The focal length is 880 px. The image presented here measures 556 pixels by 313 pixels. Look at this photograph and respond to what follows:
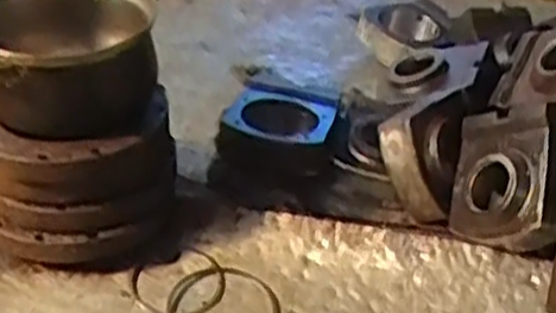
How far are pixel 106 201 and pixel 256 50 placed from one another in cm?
76.0

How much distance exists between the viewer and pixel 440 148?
4.256ft

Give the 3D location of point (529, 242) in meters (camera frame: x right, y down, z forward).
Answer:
(0.345, 0.118, 1.195)

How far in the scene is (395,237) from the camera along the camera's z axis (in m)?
1.23

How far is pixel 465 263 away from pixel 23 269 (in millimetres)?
590

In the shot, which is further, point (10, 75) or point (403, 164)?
point (403, 164)

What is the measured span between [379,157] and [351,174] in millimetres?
51

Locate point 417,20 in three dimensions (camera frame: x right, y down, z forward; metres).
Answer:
(0.292, -0.284, 1.830)

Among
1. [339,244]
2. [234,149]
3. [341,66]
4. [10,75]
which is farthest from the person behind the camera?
[341,66]

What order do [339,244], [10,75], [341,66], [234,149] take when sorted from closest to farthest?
[10,75] < [339,244] < [234,149] < [341,66]

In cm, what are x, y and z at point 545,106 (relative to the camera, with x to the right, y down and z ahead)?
(38.3, -7.1, 124.0)

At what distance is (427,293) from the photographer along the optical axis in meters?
1.19

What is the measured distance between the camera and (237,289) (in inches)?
46.40

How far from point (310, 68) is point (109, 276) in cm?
71.9

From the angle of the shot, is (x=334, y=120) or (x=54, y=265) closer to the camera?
(x=54, y=265)

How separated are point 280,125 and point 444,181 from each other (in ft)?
0.87

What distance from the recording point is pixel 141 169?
1157mm

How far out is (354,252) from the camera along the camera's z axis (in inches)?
48.28

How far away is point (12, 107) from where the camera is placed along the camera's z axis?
3.699ft

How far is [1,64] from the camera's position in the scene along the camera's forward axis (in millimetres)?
1098

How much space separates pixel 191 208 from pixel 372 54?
642mm

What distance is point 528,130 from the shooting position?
122.6 cm

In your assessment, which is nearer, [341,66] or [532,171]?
[532,171]
